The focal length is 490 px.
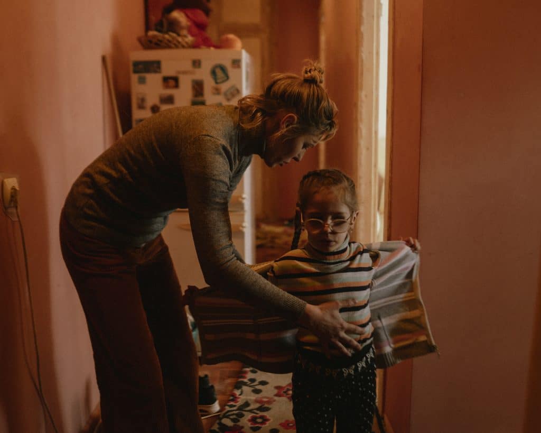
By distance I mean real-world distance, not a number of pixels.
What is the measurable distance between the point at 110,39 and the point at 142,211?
4.87ft

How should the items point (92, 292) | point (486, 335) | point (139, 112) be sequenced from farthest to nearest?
point (139, 112) > point (486, 335) > point (92, 292)

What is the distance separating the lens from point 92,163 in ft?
4.30

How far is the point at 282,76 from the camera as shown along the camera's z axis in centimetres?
119

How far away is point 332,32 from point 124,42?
5.74 ft

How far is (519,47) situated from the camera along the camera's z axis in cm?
131

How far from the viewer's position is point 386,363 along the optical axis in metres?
1.47

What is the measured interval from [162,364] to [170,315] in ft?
0.53

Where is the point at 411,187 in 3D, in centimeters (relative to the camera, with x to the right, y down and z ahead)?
(43, -9, 149)

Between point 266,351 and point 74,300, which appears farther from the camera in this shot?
point 74,300

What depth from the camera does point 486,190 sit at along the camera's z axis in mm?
1409

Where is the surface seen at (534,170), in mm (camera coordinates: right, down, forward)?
(728, -127, 1351)

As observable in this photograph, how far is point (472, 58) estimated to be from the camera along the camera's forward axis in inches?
53.9

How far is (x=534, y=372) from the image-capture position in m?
1.36

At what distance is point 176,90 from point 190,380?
1.64 m

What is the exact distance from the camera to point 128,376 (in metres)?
1.28

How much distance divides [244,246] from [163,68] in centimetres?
105

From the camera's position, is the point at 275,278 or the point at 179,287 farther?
the point at 179,287

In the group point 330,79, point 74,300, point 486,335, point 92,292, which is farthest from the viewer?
point 330,79

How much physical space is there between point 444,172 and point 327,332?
645 mm

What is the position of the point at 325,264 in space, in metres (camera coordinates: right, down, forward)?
(0.14, 0.12, 1.25)

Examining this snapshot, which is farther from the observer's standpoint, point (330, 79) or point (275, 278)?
point (330, 79)

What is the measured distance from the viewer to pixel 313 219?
4.03 ft
